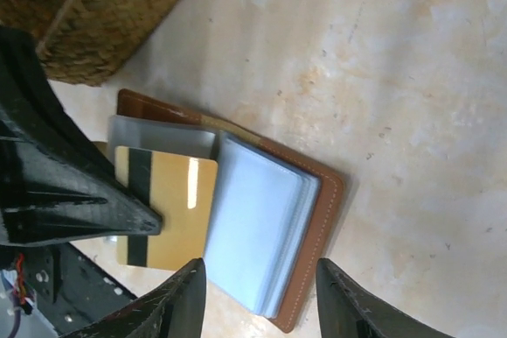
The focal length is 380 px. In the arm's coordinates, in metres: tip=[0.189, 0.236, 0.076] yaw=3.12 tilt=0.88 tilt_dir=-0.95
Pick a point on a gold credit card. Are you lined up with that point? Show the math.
Gold credit card: pixel (169, 179)
Where the gripper would land if lowered vertically: (334, 231)
Gap right in the picture ≈ -0.085 m
Gap up in the picture ≈ 0.025 m
Picture right, in the arm's axes = (cos(yaw), sin(yaw)) = (cos(3.12), sin(3.12)) = (-1.000, 0.022)
Picture up, in the arm's axes = (-sin(yaw), cos(yaw)) = (-0.022, -1.000)
Move = gap right × picture right + gap up × picture up = -0.085 × (-1.000, 0.022) + 0.025 × (-0.022, -1.000) = (0.084, -0.027) m
Target = tip + move = (0.189, 0.236) + (0.084, -0.027) = (0.273, 0.209) m
Distance to move = √(0.084² + (-0.027)²) = 0.088 m
Lined up (within 0.02 m)? 0.088 ≥ 0.02, so no
